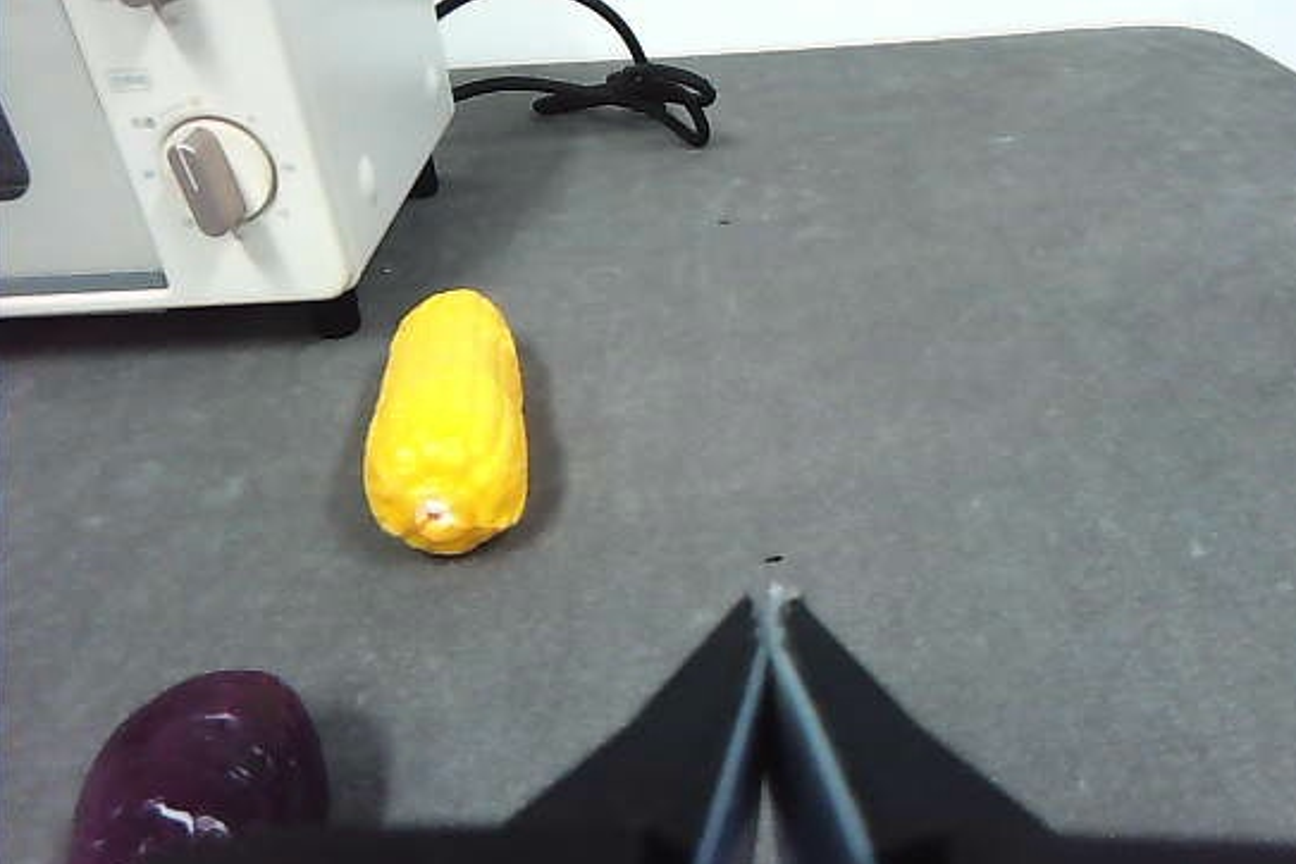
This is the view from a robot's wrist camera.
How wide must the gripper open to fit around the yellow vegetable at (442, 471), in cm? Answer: 4.3 cm.
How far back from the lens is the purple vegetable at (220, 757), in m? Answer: 0.210 m.
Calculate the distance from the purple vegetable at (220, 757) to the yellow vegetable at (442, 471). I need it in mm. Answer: 102 mm.
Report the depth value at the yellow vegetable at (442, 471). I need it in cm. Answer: 29.7 cm.
